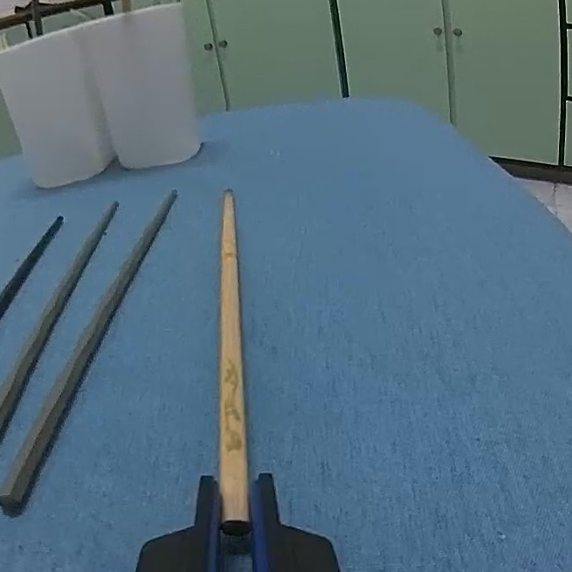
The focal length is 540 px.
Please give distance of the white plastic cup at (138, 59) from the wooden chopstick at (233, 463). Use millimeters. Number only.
325

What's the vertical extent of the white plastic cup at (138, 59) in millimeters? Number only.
116

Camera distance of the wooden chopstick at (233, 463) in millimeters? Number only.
138

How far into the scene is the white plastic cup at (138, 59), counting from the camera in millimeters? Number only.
343

